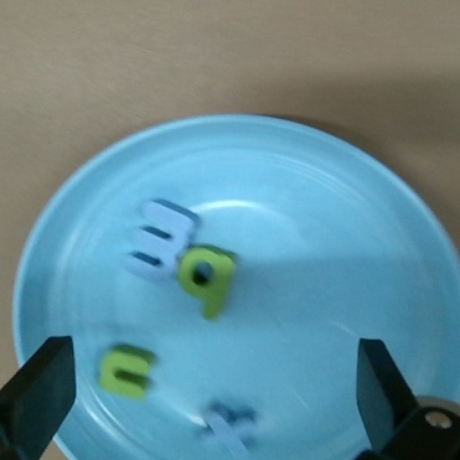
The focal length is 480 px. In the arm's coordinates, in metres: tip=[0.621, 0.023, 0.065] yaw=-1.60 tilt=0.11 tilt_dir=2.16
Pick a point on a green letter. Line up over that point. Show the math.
Green letter: at (208, 282)
Spot straight below the gripper: (235, 295)
Error right in the image ≈ -0.012 m
Error up in the image ≈ 0.009 m
Image right, in the arm's axes = (cos(yaw), sin(yaw)) = (cos(-1.60), sin(-1.60)) = (-0.029, -1.000)
Image up, in the arm's axes = (-sin(yaw), cos(yaw)) = (1.000, -0.029)
Move = error right × image right + error up × image up = -0.012 × (-0.029, -1.000) + 0.009 × (1.000, -0.029) = (0.009, 0.012) m
New position = tip + move = (0.621, 0.023) + (0.009, 0.012) = (0.630, 0.035) m
Distance to move = √(0.009² + 0.012²) = 0.015 m
Lined up already (within 0.02 m)? 0.015 < 0.02, so yes
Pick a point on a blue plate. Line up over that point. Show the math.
Blue plate: at (341, 216)
Spot straight below the gripper: (235, 295)
Error right in the image ≈ 0.048 m
Error up in the image ≈ 0.039 m
Image right, in the arm's axes = (cos(yaw), sin(yaw)) = (cos(-1.60), sin(-1.60)) = (-0.029, -1.000)
Image up, in the arm's axes = (-sin(yaw), cos(yaw)) = (1.000, -0.029)
Move = error right × image right + error up × image up = 0.048 × (-0.029, -1.000) + 0.039 × (1.000, -0.029) = (0.038, -0.049) m
New position = tip + move = (0.621, 0.023) + (0.038, -0.049) = (0.659, -0.026) m
Distance to move = √(0.038² + (-0.049)²) = 0.062 m
Lined up already (within 0.02 m)? 0.062 ≥ 0.02, so no
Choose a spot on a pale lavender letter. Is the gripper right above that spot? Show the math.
Pale lavender letter: at (160, 241)
Spot straight below the gripper: (235, 295)
Error right in the image ≈ -0.033 m
Error up in the image ≈ 0.028 m
Image right, in the arm's axes = (cos(yaw), sin(yaw)) = (cos(-1.60), sin(-1.60)) = (-0.029, -1.000)
Image up, in the arm's axes = (-sin(yaw), cos(yaw)) = (1.000, -0.029)
Move = error right × image right + error up × image up = -0.033 × (-0.029, -1.000) + 0.028 × (1.000, -0.029) = (0.029, 0.032) m
New position = tip + move = (0.621, 0.023) + (0.029, 0.032) = (0.650, 0.055) m
Distance to move = √(0.029² + 0.032²) = 0.043 m
Lined up (within 0.02 m)? 0.043 ≥ 0.02, so no
